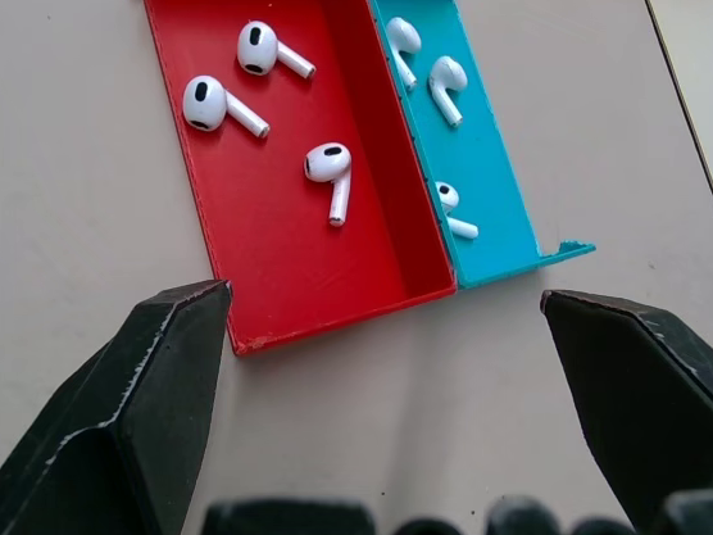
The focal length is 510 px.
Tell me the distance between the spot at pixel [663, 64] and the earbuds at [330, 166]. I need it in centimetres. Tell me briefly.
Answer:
approx 26.6 cm
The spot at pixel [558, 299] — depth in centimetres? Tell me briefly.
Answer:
I'd say 9.8 cm.
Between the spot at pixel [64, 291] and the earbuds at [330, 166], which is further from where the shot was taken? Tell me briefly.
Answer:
The farther one is the earbuds at [330, 166].
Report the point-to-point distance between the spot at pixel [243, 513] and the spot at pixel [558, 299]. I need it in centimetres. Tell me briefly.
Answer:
7.3 cm
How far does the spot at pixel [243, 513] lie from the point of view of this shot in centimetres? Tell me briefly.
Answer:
4.8 cm from the camera.
